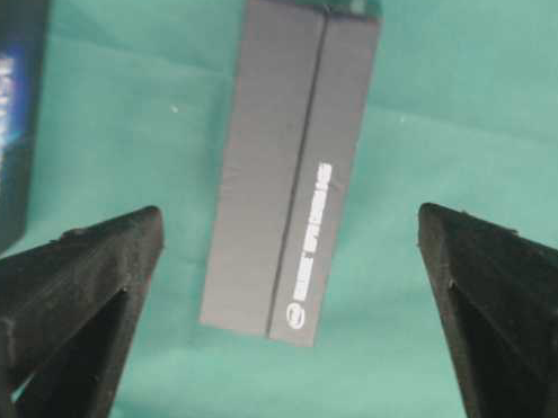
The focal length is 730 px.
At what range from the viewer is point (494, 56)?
0.359m

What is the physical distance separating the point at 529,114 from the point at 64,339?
1.000ft

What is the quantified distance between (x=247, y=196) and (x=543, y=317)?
213 mm

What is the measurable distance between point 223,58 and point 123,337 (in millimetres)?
255

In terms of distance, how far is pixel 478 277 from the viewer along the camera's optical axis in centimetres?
12.4

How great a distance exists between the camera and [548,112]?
0.365 m

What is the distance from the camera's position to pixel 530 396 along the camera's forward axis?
12.0cm

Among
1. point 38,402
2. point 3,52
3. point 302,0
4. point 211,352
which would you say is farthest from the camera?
point 211,352

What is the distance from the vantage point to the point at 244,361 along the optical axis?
0.433 meters

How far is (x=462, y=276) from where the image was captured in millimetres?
133

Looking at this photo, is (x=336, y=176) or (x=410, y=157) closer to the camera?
(x=336, y=176)

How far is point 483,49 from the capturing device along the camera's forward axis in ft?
1.176

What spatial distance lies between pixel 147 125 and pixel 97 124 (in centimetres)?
2.7

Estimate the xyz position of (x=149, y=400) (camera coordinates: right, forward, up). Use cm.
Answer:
(-7.9, 44.8, -11.6)

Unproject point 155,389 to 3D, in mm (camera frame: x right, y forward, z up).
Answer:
(-75, 445, -109)

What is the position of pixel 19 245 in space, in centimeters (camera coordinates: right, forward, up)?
(-14.9, 42.4, -2.1)

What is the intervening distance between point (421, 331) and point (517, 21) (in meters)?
0.175

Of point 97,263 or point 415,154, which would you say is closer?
point 97,263

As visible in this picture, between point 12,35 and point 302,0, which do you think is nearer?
point 302,0

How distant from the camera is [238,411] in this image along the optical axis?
0.444m

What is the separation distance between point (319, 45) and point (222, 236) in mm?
90

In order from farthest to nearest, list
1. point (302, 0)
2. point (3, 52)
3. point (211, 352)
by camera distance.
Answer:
point (211, 352) → point (3, 52) → point (302, 0)

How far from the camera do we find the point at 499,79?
36.2 cm
